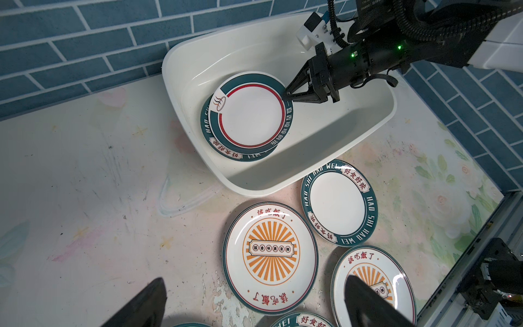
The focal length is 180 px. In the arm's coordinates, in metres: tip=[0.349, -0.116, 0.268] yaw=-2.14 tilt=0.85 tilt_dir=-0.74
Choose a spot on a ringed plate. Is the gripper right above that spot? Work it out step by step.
Ringed plate: at (250, 113)
Spot straight below the gripper: (228, 257)
Gap right in the image ≈ 0.033 m
Gap up in the image ≈ 0.274 m
Image right, in the arm's axes = (cos(yaw), sin(yaw)) = (cos(-2.14), sin(-2.14)) = (-0.539, -0.842)
Image up, in the arm's axes = (-sin(yaw), cos(yaw)) = (0.842, -0.539)
Move = gap right * image right + gap up * image up = 0.033 * (-0.539, -0.842) + 0.274 * (0.842, -0.539) = (0.213, -0.175) m
Goal = tip + move = (0.349, -0.116) + (0.213, -0.175) = (0.562, -0.291) m
Length of the move = sqrt(0.213^2 + (-0.175)^2) = 0.276 m
Lined up (within 0.02 m)? 0.276 >= 0.02, so no
